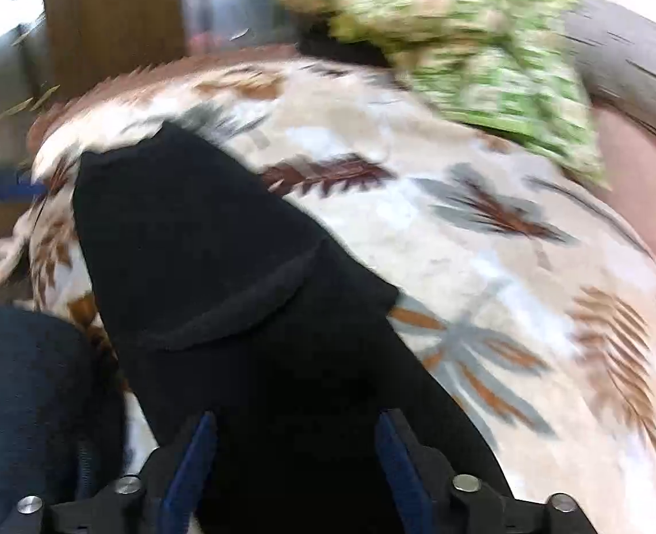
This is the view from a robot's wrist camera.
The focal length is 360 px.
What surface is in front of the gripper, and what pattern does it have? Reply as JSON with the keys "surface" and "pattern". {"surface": "bedspread", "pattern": "leaves"}
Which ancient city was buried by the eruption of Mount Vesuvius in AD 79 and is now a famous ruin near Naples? Pompeii
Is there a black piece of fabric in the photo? Yes, there is.
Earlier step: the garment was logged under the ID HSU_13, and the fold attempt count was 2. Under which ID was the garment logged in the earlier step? HSU_13
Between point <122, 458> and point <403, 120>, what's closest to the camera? point <122, 458>
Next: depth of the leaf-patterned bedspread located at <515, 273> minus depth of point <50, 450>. 14.1 cm
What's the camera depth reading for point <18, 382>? 10.7 cm
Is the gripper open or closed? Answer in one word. Open
